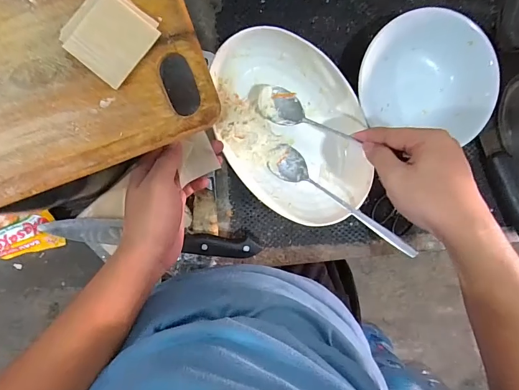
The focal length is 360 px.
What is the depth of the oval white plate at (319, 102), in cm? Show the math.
Edge pixels: (288, 30), (288, 219)
Actual size: about 22.3 cm
Size in the image = 219 - 30 = 189 px
Distance = focal length * actual size / size in the image = 360 * 22.3 / 189 = 42.5 cm
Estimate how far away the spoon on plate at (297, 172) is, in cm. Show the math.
Edge pixels: (273, 147), (411, 257)
Actual size: about 20.7 cm
Size in the image = sqrt((411 - 273)^2 + (257 - 147)^2) = 176 px
Distance = focal length * actual size / size in the image = 360 * 20.7 / 176 = 42.3 cm
